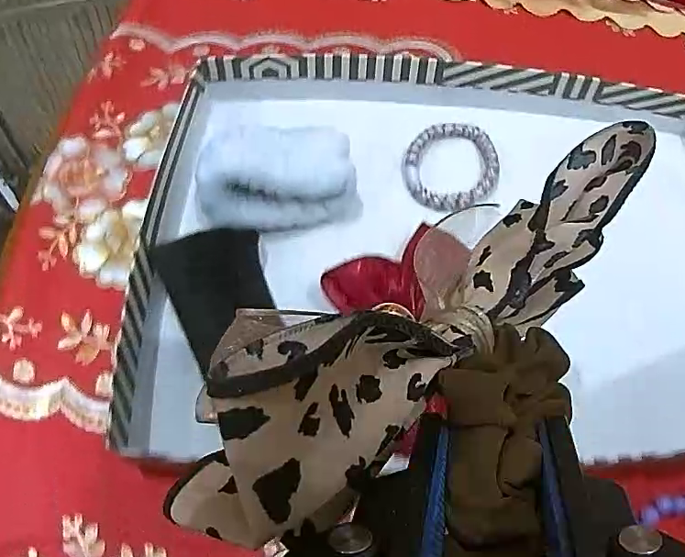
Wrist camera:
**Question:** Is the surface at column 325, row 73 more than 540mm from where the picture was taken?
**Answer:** no

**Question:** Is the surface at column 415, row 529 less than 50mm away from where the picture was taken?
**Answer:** no

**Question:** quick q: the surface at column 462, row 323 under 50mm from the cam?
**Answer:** no

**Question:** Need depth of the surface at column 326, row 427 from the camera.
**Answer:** I'd say 84mm.

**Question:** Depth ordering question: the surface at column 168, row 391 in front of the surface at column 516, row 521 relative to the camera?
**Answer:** no

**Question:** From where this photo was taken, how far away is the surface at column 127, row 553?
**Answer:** It's roughly 225mm from the lens.

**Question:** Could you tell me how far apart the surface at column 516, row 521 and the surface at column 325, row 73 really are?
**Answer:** Approximately 285mm.

